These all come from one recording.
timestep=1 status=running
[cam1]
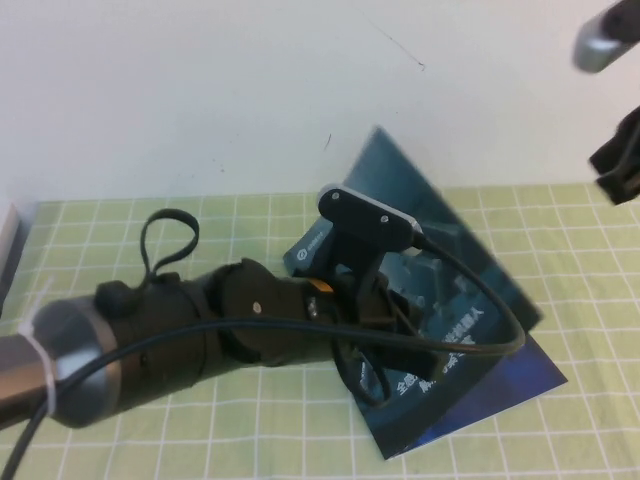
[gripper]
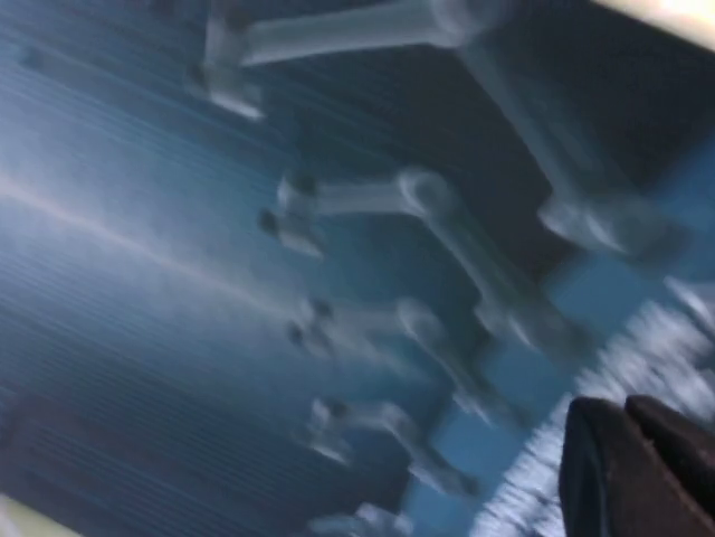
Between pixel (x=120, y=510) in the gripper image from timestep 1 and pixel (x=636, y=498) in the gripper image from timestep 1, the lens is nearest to pixel (x=636, y=498) in the gripper image from timestep 1.
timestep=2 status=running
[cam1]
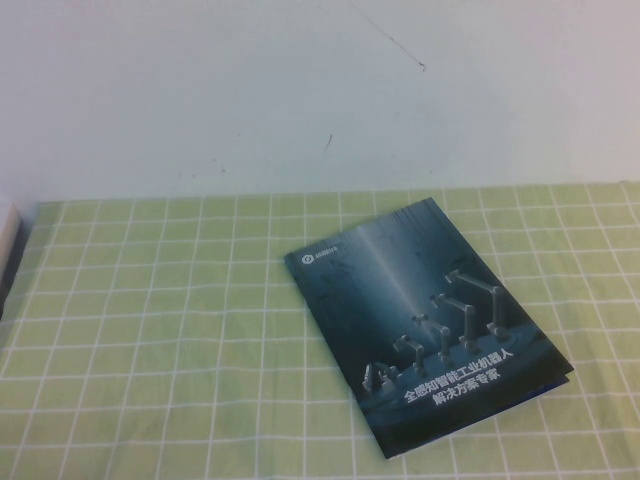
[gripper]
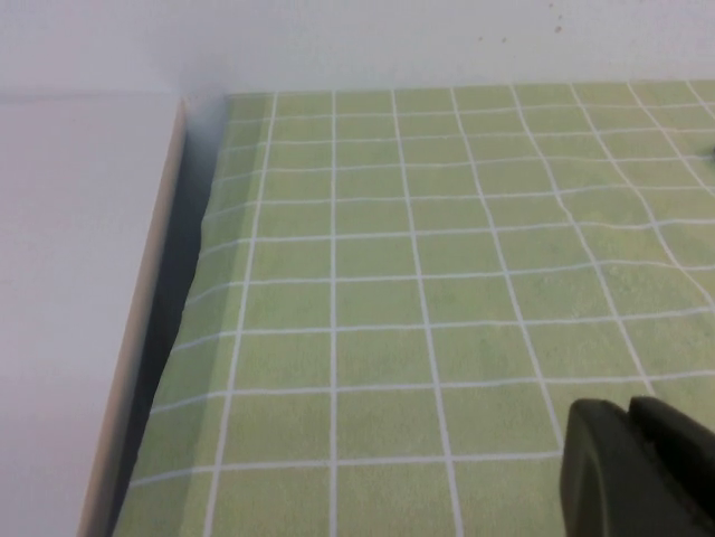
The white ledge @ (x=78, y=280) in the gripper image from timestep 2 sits 41.7 cm from the camera.
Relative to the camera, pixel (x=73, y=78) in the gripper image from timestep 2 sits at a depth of 61.5 cm.
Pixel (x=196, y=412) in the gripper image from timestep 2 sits 32.9 cm from the camera.
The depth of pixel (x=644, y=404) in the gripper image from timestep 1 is 10.7 cm.
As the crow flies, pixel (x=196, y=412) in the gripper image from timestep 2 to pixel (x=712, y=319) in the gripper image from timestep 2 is 27.9 cm.
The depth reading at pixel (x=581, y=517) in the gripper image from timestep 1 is 10.2 cm.
